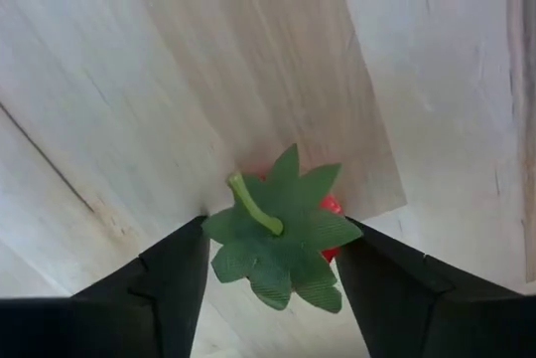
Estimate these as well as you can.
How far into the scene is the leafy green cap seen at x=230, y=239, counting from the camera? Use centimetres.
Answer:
9
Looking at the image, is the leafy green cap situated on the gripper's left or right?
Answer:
left
